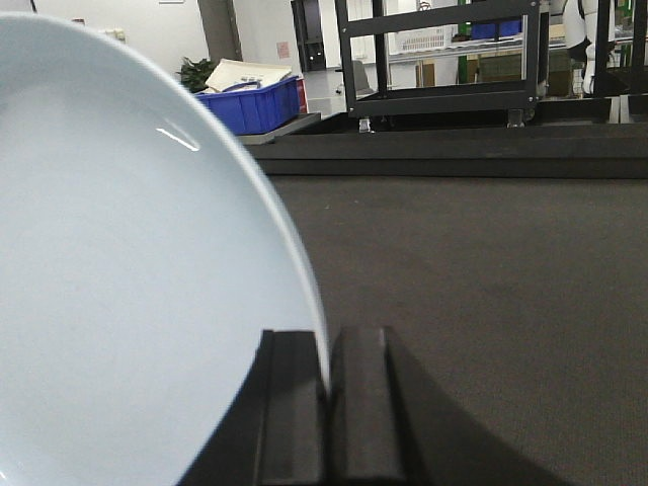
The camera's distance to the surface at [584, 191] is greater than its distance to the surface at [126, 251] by 28.4 inches.
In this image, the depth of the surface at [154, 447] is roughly 5.8 inches.
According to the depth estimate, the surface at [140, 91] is 5.2 inches from the camera.
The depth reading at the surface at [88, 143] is 5.7 inches.
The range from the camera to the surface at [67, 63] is 5.3 inches.
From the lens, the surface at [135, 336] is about 5.9 inches away.
